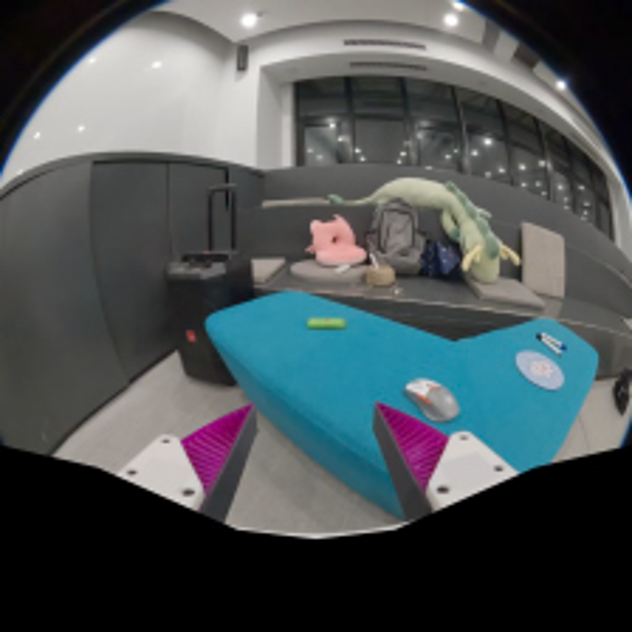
The black bin seen at <201, 317>: less than 140 cm from camera?
Answer:
Yes
Work out whether the mouse seen at <430, 396> or the point at <122, 286> is the more distant one.
Answer:
The point at <122, 286>
What depth does the camera see the teal tabletop seen at <339, 382> at? Measure in cm.
Answer:
51.1 cm
How much distance separates the camera from the point at <359, 523>? Measure in cm.
Answer:
52.4 cm
Range to the point at <145, 308>? Measure in cm.
Answer:
106.4 cm
Can you measure the black bin seen at <201, 317> to the point at <280, 404>? Measure in cm.
Answer:
55.7 cm
